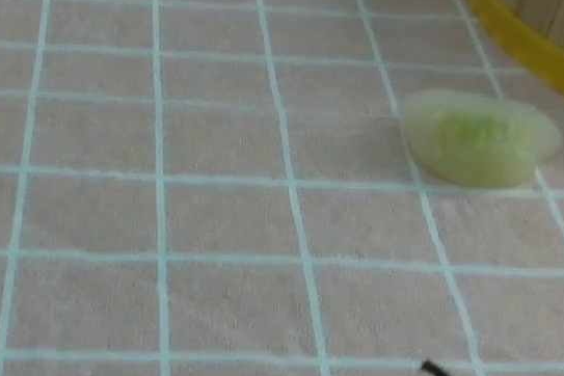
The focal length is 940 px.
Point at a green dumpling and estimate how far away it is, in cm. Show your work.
Pixel: (484, 139)
Opposite edges: (403, 130), (554, 153)
Apparent span = sqrt((554 - 403)^2 + (153 - 130)^2) = 153 px
True span ≈ 5.8 cm
Distance from the camera = focal length * true span / apparent span = 940 * 5.8 / 153 = 35.6 cm
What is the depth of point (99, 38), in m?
0.39
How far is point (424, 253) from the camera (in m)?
0.32
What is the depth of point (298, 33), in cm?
40.8
